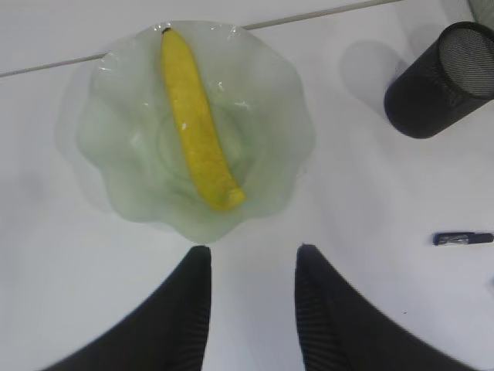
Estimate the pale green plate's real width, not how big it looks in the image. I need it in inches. 8.3 inches
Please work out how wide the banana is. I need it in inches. 1.4 inches
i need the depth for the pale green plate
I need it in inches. 15.1 inches
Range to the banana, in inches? 13.4 inches
